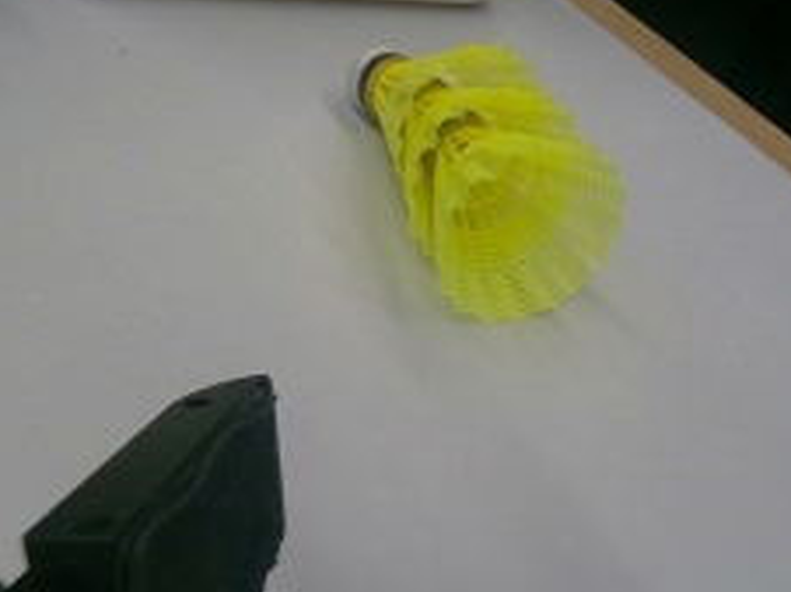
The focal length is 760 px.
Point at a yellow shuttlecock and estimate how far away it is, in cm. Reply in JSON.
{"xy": [512, 190], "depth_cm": 26.1}
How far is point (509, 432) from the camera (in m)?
0.224
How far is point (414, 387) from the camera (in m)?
0.224
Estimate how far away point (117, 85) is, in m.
0.274
